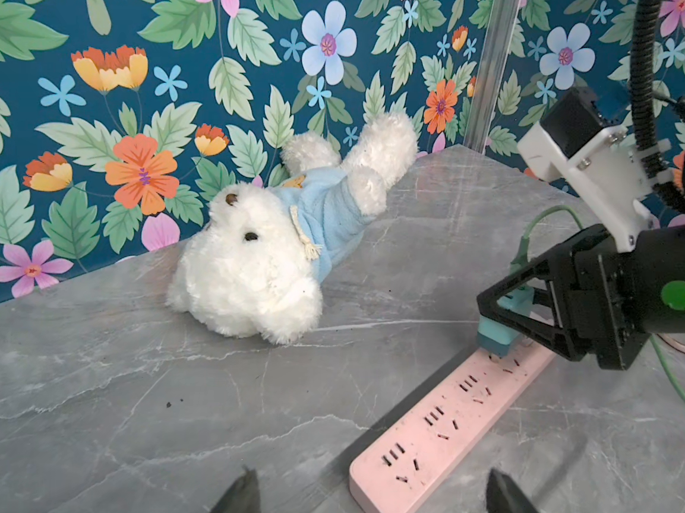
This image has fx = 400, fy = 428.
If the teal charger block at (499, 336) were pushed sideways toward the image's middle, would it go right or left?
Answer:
left
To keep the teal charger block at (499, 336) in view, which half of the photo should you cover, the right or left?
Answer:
left
